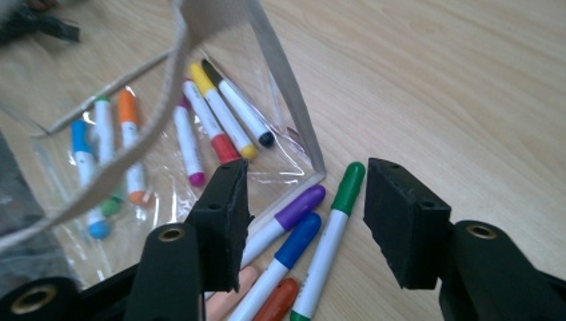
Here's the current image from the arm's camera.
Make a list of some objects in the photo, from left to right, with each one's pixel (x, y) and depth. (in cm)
1. blue marker: [83, 154]; 28.3 cm
2. green marker: [104, 131]; 29.3 cm
3. orange marker: [127, 109]; 30.2 cm
4. clear plastic pouch: [139, 55]; 35.8 cm
5. magenta marker: [186, 137]; 27.8 cm
6. orange marker: [220, 304]; 21.1 cm
7. red marker: [226, 153]; 26.4 cm
8. yellow marker: [230, 125]; 27.5 cm
9. black marker: [244, 111]; 27.9 cm
10. orange marker: [282, 298]; 20.9 cm
11. green marker: [303, 309]; 20.4 cm
12. blue marker: [309, 226]; 22.7 cm
13. purple marker: [311, 198]; 23.6 cm

